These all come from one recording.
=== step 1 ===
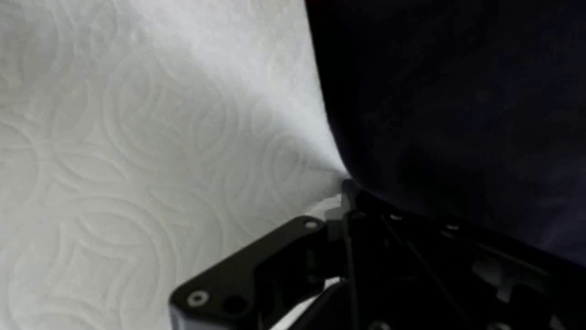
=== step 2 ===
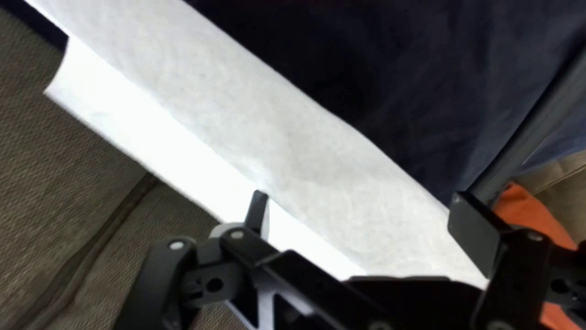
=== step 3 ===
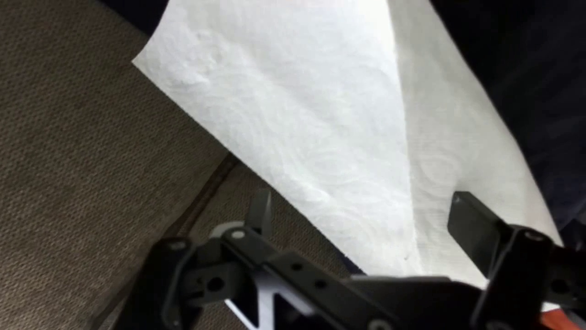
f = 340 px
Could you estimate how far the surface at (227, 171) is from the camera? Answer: roughly 33.3 centimetres
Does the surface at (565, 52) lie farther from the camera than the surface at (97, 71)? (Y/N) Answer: N
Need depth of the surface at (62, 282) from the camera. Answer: roughly 25.3 centimetres
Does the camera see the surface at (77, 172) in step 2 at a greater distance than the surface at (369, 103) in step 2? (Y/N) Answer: Y
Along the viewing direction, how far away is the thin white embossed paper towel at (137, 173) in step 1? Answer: roughly 15.9 centimetres
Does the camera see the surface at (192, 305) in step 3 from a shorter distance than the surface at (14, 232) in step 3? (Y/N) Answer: Y
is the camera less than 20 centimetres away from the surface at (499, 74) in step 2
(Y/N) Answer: N
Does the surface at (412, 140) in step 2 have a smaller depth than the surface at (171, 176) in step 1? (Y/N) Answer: N
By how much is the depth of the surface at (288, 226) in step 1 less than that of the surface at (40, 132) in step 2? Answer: 12.6 centimetres
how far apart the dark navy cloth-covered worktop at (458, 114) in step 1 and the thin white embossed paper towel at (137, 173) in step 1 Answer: roughly 14.7 centimetres
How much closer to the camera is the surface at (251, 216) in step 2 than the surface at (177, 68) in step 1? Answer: 2.2 centimetres
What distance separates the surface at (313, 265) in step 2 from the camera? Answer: roughly 9.2 centimetres
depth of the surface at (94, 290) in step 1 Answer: roughly 15.8 centimetres
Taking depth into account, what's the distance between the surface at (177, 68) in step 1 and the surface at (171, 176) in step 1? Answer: roughly 5.0 centimetres
